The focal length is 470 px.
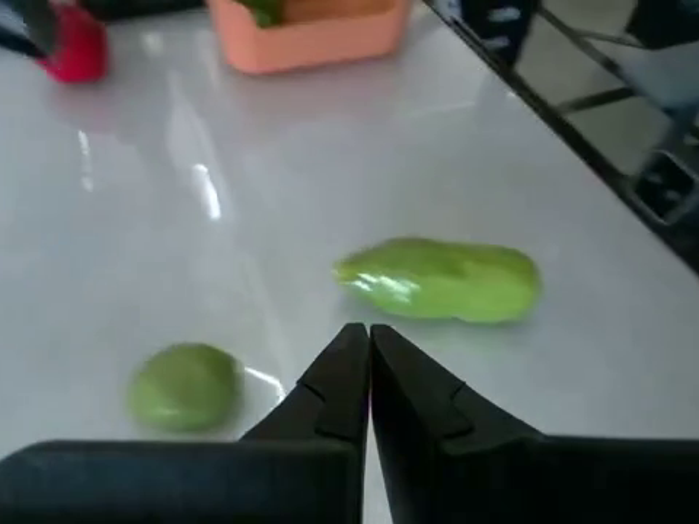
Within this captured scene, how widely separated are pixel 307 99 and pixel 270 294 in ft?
0.700

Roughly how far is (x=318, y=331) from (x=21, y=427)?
0.176 m

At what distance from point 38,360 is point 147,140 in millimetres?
201

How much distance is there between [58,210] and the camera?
1.119ft

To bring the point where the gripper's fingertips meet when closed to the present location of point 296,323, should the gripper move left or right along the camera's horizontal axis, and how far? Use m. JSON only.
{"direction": "left", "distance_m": 0.040}

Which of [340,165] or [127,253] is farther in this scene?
[340,165]

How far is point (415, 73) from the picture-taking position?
47.3 cm

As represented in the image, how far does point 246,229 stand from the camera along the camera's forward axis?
34.4 centimetres

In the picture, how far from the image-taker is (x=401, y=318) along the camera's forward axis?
0.311 m

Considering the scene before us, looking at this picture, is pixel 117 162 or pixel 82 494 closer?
pixel 82 494

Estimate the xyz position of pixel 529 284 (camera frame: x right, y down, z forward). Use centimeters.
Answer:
(10.5, 1.3, 28.2)

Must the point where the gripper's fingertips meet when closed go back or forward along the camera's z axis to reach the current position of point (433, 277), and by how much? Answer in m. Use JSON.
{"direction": "forward", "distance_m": 0.166}

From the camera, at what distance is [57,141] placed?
382mm

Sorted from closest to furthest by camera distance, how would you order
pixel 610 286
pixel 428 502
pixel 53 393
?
pixel 428 502, pixel 53 393, pixel 610 286

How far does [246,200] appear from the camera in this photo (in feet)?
1.181

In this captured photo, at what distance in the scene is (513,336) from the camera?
0.309 m

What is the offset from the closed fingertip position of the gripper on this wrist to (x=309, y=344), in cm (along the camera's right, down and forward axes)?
(-3.1, 3.1, 18.4)

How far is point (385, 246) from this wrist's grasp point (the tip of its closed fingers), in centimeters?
18.3

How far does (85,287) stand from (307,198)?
0.169 m

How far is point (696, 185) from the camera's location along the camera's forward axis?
340 mm

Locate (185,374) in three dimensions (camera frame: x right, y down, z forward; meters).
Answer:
(-0.083, 0.057, 0.235)

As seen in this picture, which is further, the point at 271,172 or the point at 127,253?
the point at 271,172

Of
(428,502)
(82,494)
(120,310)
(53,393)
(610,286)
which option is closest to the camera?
(82,494)

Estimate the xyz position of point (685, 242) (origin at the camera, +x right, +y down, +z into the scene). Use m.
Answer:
(0.250, -0.015, 0.360)

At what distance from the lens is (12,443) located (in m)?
0.246

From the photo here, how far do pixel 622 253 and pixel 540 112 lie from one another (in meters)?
0.164

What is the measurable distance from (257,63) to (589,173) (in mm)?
308
